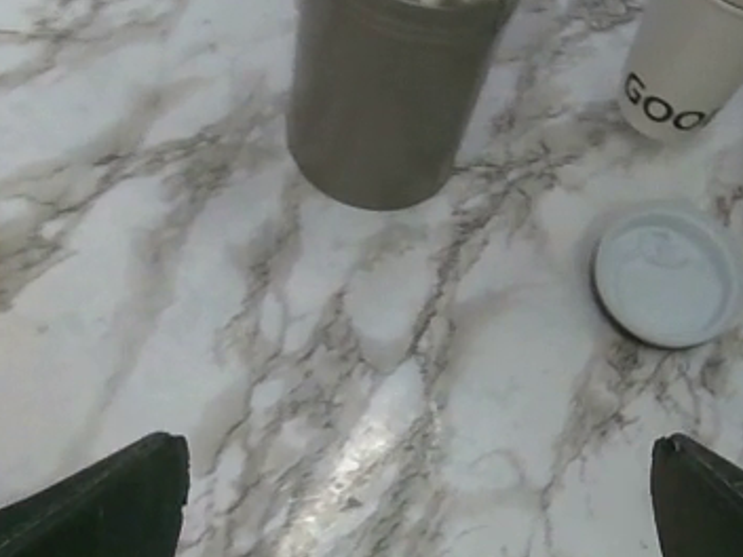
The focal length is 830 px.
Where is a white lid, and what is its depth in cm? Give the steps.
Location: (668, 266)
Opposite edges: (615, 222), (724, 330)
Size in pixels = sqrt((724 - 615)^2 + (330 - 222)^2) = 153 px
Physical size: about 9.1 cm
Depth = focal length * physical size / size in pixels = 830 * 9.1 / 153 = 49.4 cm
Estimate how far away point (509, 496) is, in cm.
43.8
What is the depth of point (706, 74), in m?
0.462
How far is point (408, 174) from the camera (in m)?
0.469
